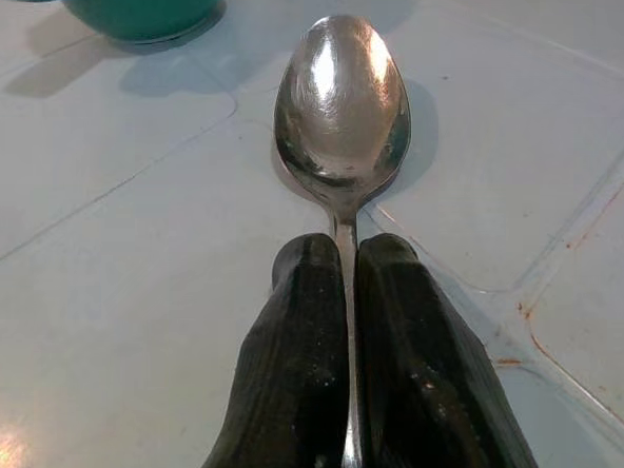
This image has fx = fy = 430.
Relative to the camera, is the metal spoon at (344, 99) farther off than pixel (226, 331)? Yes
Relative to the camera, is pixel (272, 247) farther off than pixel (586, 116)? No
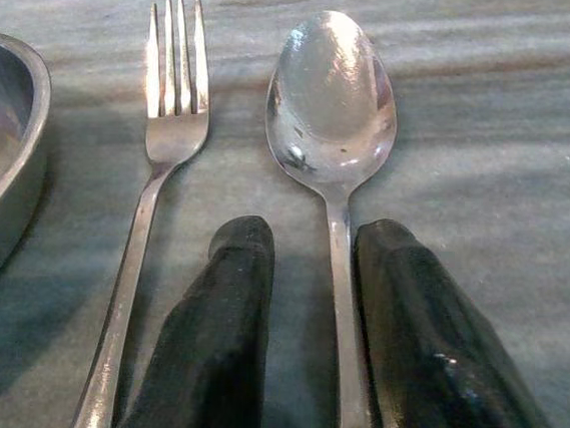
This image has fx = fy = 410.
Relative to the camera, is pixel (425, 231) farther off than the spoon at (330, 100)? No
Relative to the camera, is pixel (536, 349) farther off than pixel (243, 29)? No
